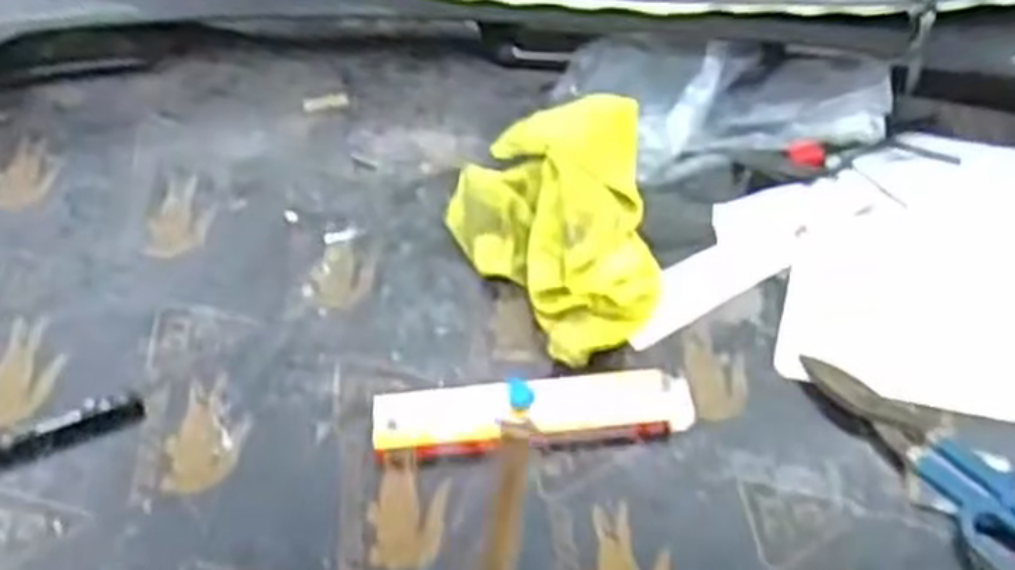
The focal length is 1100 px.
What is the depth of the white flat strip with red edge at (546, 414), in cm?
83.5
